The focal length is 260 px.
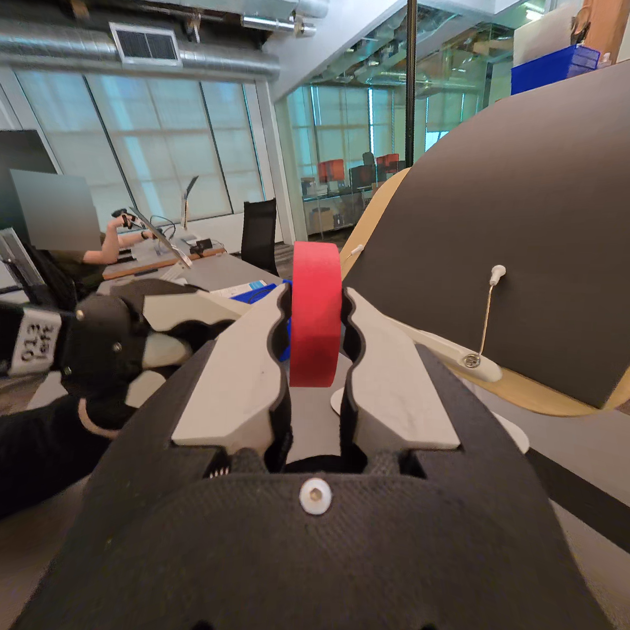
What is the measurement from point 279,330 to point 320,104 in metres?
6.195

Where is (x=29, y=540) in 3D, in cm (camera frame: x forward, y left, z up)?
(29.9, 32.3, -25.6)

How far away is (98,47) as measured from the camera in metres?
3.044

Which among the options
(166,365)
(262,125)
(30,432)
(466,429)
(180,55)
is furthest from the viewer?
(262,125)

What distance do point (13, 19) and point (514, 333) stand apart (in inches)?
218.03

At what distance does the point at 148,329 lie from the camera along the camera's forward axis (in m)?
0.194

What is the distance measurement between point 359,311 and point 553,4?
4.450m

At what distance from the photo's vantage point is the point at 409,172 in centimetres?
38.7

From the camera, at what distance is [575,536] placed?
0.238 m

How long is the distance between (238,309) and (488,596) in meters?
0.162

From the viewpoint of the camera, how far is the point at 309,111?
486.5 centimetres

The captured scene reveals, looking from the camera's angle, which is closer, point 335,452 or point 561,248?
point 561,248

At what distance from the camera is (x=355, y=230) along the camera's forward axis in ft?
1.390

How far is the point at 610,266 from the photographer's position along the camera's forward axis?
184 mm

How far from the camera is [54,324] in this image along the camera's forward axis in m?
0.180

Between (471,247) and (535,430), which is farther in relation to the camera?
(535,430)

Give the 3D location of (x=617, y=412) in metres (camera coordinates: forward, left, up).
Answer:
(0.343, -0.392, -0.127)
